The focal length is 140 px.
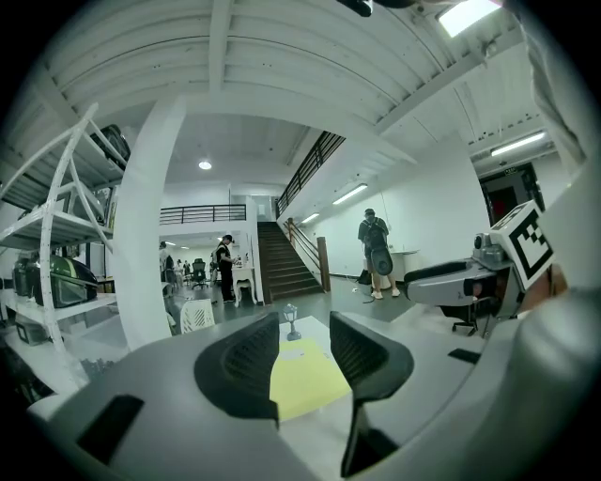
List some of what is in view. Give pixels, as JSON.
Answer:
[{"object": "folder", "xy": [305, 380]}]

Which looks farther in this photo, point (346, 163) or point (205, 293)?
point (205, 293)

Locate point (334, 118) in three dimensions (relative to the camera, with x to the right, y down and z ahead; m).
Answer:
(0.360, -1.393, 1.283)

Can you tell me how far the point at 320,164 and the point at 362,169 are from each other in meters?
0.995

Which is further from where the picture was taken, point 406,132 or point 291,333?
point 406,132

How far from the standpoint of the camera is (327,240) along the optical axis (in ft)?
16.603

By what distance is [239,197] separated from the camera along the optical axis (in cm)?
687.6

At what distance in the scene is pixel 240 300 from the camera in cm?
293.4

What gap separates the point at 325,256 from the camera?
314.4 centimetres

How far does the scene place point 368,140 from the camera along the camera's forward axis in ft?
5.304

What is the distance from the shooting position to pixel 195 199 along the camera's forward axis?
18.338 feet

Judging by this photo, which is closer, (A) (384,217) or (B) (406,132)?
(B) (406,132)

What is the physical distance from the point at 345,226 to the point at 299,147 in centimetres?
413.1

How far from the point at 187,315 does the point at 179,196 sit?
7.625m

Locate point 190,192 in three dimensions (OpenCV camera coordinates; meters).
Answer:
(-5.357, -2.370, 5.486)

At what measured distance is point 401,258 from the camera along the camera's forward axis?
8.384 feet

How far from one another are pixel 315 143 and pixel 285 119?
2356 millimetres

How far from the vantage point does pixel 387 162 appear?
2.443 metres
